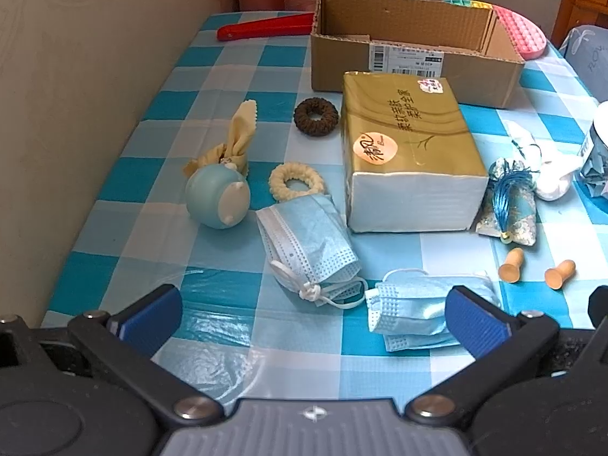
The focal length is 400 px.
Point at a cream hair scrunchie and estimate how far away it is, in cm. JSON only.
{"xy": [293, 169], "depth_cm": 32.9}
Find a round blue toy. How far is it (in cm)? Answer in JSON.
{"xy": [217, 192], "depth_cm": 27.0}
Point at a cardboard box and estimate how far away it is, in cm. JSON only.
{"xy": [374, 32], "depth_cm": 49.4}
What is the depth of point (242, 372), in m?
0.223
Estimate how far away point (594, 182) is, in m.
0.315
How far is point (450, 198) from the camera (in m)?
0.269
